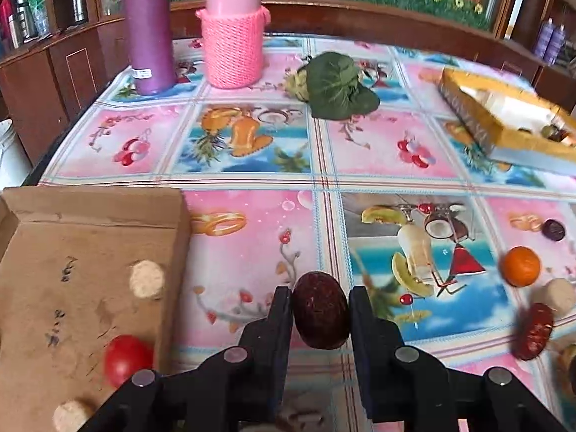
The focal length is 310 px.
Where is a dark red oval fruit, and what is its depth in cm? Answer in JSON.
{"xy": [321, 310], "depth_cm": 11.4}
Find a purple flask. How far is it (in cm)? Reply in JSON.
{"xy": [151, 19], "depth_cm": 27.6}
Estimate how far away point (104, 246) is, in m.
0.186
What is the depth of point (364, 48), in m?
0.471
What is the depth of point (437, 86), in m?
0.439
